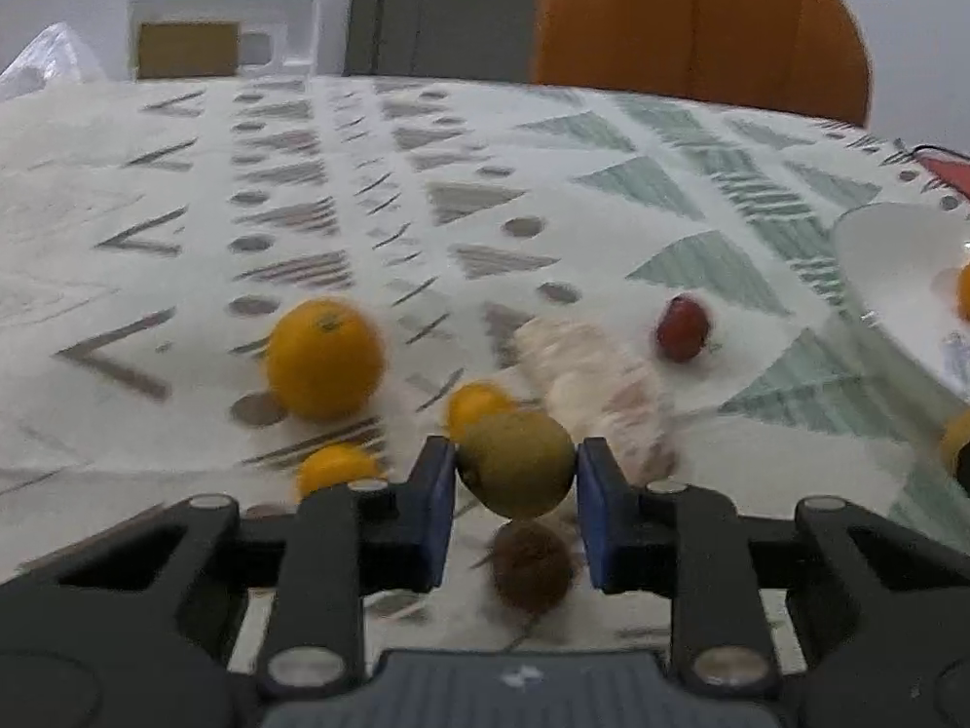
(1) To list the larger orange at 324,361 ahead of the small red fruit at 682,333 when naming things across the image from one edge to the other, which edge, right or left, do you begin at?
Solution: left
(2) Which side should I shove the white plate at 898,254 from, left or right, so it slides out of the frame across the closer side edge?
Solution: left
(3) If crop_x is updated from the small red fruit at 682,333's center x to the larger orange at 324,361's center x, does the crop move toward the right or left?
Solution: left
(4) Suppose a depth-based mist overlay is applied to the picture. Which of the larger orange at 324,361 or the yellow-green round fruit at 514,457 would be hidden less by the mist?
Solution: the yellow-green round fruit
